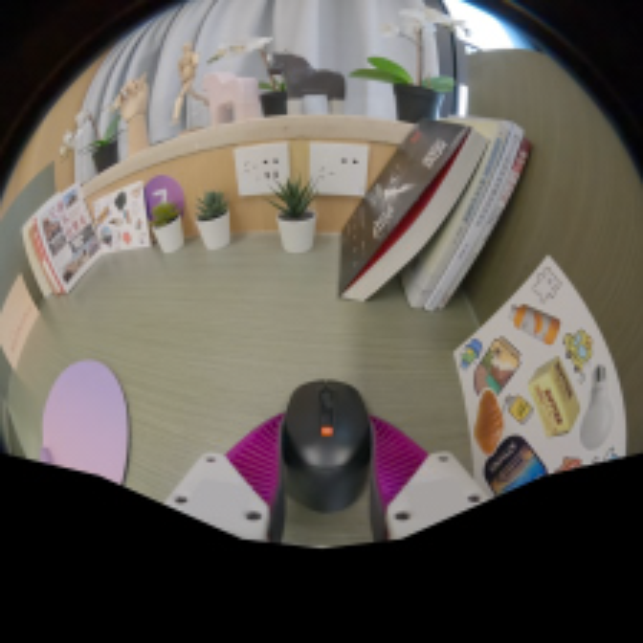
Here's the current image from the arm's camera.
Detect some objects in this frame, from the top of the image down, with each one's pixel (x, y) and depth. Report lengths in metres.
1. white power outlet: [334, 167], 0.334 m
2. white power outlet: [259, 167], 0.337 m
3. book: [432, 167], 0.188 m
4. purple round card: [159, 190], 0.362 m
5. small potted succulent: [213, 210], 0.356 m
6. small potted succulent: [297, 222], 0.335 m
7. small potted succulent: [167, 228], 0.363 m
8. book: [475, 245], 0.222 m
9. book: [423, 274], 0.269 m

